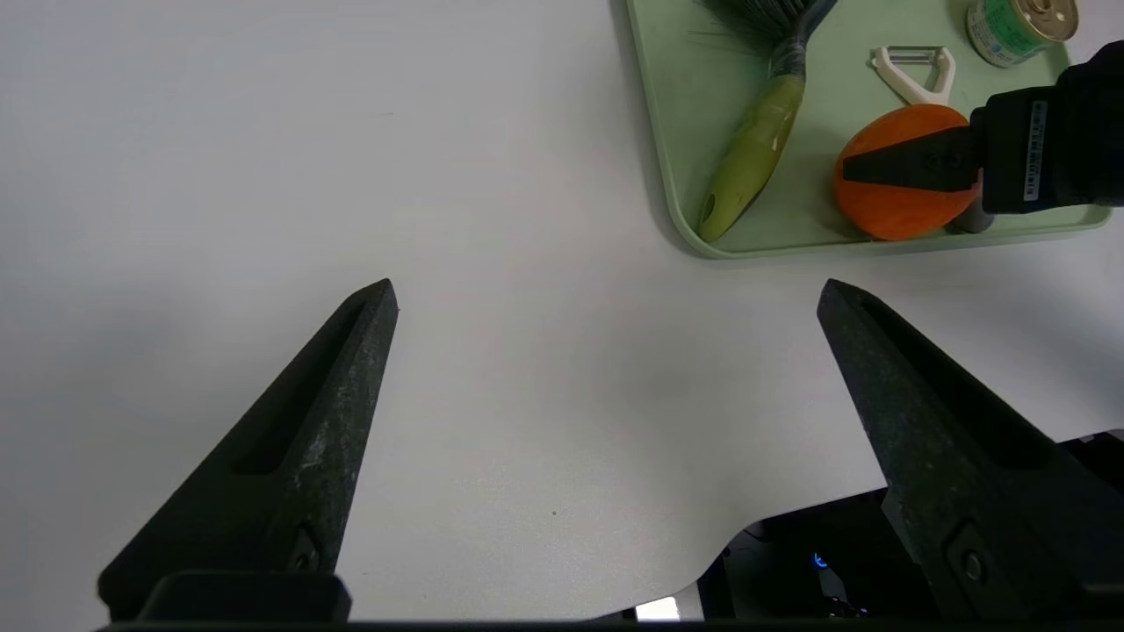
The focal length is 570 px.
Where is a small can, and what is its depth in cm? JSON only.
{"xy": [1016, 27], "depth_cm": 41.3}
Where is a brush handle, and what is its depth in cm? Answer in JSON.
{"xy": [759, 141], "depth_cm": 31.8}
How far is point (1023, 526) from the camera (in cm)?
6.8
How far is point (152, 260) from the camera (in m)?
0.249
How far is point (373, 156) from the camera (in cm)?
28.5
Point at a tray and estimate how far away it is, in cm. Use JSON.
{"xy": [700, 71], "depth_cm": 35.1}
